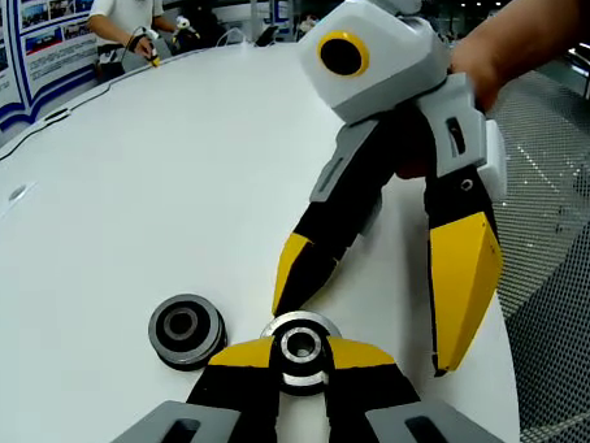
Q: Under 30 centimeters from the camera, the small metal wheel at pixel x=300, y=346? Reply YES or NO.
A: YES.
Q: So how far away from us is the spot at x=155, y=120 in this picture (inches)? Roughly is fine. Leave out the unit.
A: 16
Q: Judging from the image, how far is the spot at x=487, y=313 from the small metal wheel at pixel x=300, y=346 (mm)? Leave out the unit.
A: 126
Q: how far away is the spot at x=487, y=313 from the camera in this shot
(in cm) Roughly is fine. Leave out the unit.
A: 14
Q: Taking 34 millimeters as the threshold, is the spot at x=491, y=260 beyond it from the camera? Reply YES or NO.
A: YES.
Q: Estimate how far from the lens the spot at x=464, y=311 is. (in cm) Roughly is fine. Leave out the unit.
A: 6
